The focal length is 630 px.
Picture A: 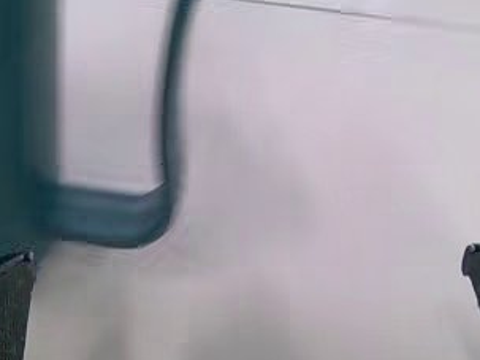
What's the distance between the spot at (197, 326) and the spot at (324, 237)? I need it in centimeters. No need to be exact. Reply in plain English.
I get 4cm.
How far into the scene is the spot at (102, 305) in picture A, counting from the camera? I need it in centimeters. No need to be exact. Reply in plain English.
It's about 13cm away.
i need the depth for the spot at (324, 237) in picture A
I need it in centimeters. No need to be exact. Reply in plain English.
It's about 16cm away.
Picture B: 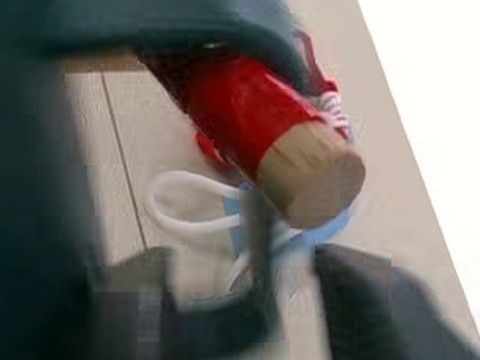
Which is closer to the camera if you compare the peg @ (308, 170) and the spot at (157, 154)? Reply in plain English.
The peg @ (308, 170), I think.
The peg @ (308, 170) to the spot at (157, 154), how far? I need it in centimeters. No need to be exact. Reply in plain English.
Around 31cm, point to point.
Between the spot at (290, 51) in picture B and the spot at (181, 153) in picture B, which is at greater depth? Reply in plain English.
The spot at (181, 153) in picture B, it's more distant.
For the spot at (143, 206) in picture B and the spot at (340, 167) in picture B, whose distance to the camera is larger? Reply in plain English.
The more distant is the spot at (143, 206) in picture B.
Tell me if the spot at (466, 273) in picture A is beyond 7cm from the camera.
Yes
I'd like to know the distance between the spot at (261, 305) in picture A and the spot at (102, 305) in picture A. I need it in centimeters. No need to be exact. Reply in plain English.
Looks like 4cm.
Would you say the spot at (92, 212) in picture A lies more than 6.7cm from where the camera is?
Yes
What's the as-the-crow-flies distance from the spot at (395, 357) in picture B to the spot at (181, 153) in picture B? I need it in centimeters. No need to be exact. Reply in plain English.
Best guess: 33cm.
